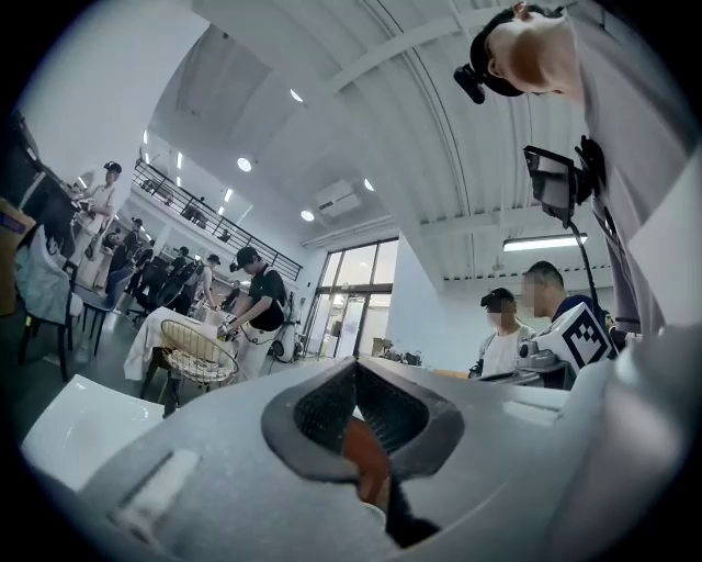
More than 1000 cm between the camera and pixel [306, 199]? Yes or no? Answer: No
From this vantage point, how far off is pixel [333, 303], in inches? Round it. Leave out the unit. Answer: 224
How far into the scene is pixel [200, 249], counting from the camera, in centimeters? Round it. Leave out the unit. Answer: 431
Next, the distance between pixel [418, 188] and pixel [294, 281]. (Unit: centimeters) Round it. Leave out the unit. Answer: 617
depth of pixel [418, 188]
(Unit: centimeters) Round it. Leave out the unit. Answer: 165
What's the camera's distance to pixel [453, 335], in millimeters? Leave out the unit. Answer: 3020
